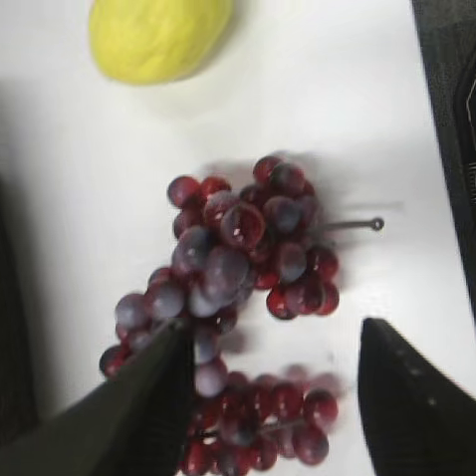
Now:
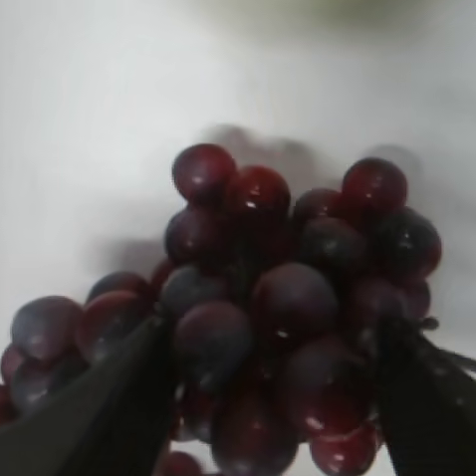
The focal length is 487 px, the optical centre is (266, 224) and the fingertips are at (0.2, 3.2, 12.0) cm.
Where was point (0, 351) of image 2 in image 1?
[113, 328]
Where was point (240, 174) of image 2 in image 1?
[201, 185]
